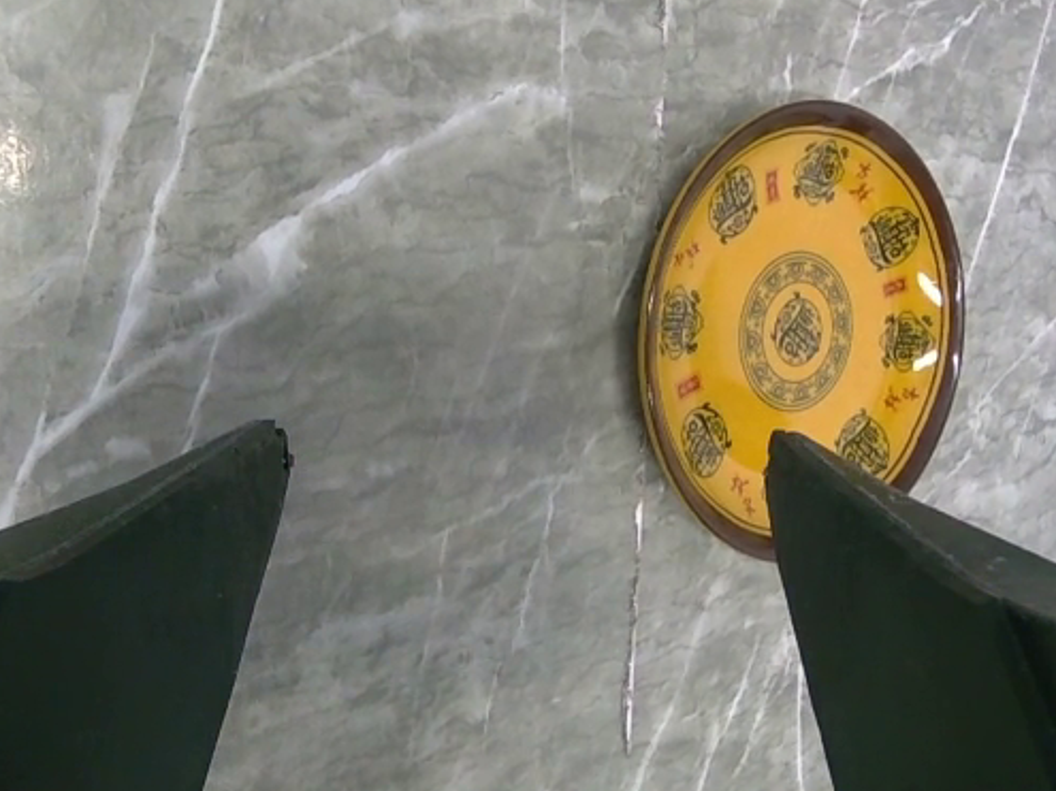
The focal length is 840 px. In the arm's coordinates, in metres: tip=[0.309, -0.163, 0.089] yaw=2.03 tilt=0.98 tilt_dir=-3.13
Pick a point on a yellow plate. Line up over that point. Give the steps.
Yellow plate: pixel (805, 282)
Spot straight below the gripper: (373, 403)
Offset right in the picture ≈ 0.151 m
Offset up in the picture ≈ 0.036 m
Picture right, in the arm's axes = (cos(yaw), sin(yaw)) = (cos(2.03), sin(2.03)) = (-0.443, 0.896)
Picture up, in the arm's axes = (-sin(yaw), cos(yaw)) = (-0.896, -0.443)
Move = offset right × picture right + offset up × picture up = 0.151 × (-0.443, 0.896) + 0.036 × (-0.896, -0.443) = (-0.099, 0.119) m
New position = tip + move = (0.309, -0.163) + (-0.099, 0.119) = (0.210, -0.044) m
Distance to move = √((-0.099)² + 0.119²) = 0.155 m
Lined up before the move (within 0.02 m)? 0.155 ≥ 0.02, so no
